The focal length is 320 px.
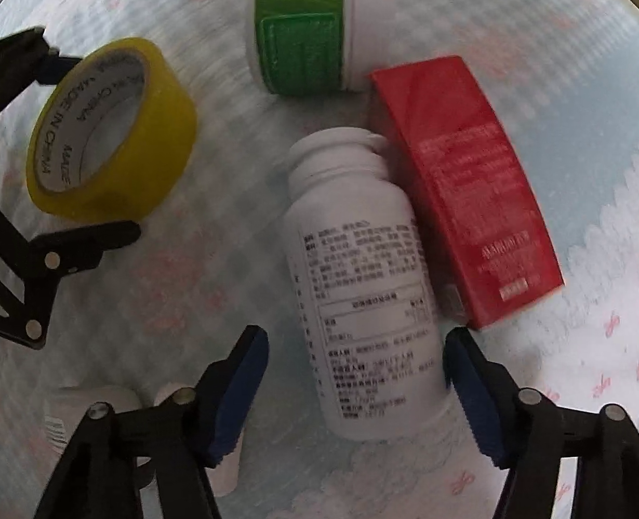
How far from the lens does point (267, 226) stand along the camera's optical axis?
12.8 cm

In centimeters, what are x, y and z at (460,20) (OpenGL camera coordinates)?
(7.5, 13.5, -12.9)

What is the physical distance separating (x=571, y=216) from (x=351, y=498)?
0.168 metres

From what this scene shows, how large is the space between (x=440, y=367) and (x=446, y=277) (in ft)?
0.098

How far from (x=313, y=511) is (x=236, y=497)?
37 mm

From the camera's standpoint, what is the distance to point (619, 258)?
0.113m

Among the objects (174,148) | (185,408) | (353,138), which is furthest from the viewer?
(174,148)

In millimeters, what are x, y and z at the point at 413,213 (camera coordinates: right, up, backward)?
(31, 15, -101)

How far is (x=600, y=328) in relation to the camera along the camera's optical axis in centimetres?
11.1

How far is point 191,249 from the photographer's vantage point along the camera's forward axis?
0.426 feet

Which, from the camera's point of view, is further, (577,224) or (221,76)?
(221,76)

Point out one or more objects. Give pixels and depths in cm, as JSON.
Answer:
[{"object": "green-labelled white jar", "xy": [313, 21], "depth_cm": 8.7}, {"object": "red box", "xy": [468, 192], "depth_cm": 8.7}, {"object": "white pill bottle", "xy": [364, 291], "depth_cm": 8.9}]

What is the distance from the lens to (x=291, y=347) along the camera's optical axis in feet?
0.408

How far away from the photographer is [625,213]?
114mm

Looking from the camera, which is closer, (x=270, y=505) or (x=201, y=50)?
(x=270, y=505)

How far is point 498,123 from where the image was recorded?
0.086 metres

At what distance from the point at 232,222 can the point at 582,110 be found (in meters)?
0.196

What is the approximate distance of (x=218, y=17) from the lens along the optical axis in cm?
14.3
